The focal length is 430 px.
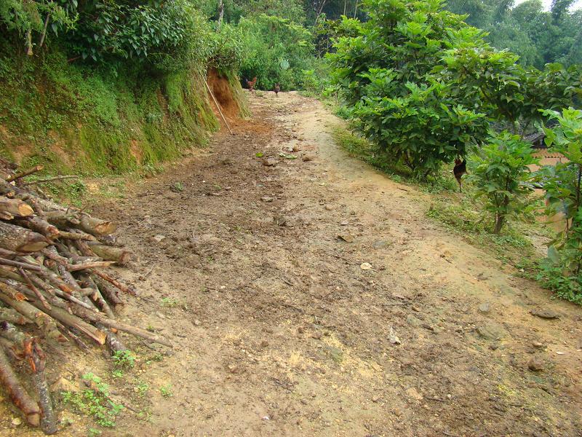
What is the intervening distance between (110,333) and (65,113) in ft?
13.3

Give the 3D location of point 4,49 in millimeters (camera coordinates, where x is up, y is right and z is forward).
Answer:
(2068, -3500, 5285)

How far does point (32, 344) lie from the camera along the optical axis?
2.45 metres

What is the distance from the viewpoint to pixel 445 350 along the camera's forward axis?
12.6 ft

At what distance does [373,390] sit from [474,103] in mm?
5376

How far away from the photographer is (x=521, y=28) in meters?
30.8

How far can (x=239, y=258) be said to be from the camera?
16.1ft

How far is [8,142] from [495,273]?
19.3ft

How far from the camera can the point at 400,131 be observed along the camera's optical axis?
763 centimetres

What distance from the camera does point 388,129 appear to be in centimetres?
772

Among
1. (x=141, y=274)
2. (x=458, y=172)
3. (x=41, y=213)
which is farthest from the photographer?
(x=458, y=172)

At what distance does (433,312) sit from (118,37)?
19.0 feet

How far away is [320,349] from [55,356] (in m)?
2.00

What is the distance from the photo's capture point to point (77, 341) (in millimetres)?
2822

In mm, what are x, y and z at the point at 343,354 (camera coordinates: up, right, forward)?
(-1159, 444, 3691)

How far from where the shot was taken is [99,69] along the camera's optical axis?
6.56 m

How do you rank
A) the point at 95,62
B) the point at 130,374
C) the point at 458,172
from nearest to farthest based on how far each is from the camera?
the point at 130,374 < the point at 95,62 < the point at 458,172

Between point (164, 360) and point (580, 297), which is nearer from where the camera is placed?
point (164, 360)

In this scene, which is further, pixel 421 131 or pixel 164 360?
pixel 421 131

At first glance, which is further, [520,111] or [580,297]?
[520,111]

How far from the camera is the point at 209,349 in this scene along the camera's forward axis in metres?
3.42

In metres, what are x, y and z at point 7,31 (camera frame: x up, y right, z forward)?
(2.27, -3.45, 5.26)

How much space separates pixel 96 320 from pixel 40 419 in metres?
0.78
